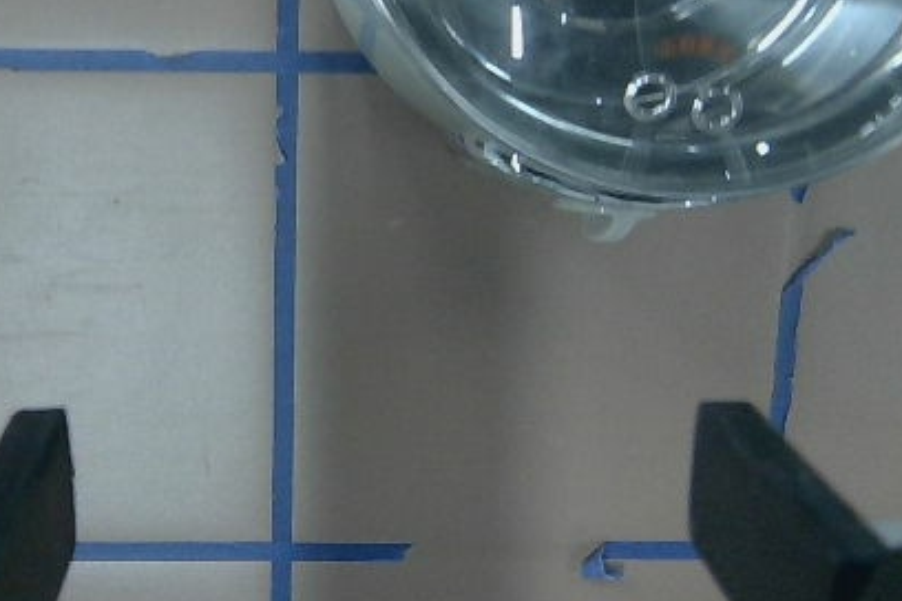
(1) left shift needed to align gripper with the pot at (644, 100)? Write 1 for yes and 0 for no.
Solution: 0
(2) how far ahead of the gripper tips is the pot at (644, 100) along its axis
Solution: About 191 millimetres.
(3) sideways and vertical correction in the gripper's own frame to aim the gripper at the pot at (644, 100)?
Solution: 95 millimetres to the right, 27 millimetres up.
